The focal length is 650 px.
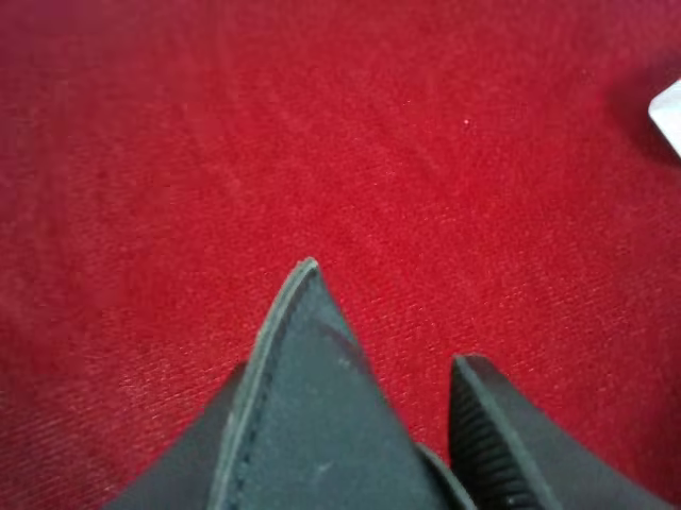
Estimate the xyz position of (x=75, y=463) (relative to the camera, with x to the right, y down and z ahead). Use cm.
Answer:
(-10.1, 7.8, 24.6)

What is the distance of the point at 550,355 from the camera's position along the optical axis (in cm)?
30.1

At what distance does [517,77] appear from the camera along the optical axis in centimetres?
34.6

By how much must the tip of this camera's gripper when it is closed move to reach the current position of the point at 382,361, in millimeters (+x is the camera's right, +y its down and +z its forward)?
(13, 18, 163)

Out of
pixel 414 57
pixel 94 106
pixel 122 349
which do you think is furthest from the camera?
pixel 414 57

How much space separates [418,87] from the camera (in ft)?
1.083

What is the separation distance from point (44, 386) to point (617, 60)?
331 millimetres

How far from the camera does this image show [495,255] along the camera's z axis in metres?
0.310

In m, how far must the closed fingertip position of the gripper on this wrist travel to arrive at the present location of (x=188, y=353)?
0.161

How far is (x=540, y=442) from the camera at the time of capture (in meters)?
0.086

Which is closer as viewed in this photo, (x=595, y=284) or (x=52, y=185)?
(x=52, y=185)

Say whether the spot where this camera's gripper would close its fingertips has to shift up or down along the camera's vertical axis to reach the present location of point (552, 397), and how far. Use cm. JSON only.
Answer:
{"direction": "down", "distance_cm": 3.6}

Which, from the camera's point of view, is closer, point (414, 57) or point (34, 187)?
point (34, 187)

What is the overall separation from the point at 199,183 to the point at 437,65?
139 millimetres

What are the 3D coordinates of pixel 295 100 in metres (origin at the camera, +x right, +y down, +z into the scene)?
(-0.023, -0.075, 0.313)

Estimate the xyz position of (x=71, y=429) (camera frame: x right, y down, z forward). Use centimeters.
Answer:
(-10.3, 6.6, 24.9)

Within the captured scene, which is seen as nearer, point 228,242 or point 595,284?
point 228,242

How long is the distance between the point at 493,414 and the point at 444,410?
0.196 meters

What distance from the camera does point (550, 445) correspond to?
0.085 metres

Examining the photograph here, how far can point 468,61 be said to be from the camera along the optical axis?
342mm

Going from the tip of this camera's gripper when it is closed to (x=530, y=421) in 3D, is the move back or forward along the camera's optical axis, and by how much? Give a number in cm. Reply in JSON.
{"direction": "back", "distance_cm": 2.9}

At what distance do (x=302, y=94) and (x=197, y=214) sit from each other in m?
0.081

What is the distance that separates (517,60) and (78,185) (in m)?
0.230

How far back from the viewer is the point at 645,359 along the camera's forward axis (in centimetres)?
31.1

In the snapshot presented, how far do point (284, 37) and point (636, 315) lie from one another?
0.720 ft

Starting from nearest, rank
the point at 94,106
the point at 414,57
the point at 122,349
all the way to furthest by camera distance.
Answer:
the point at 122,349
the point at 94,106
the point at 414,57

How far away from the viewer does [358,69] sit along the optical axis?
0.326m
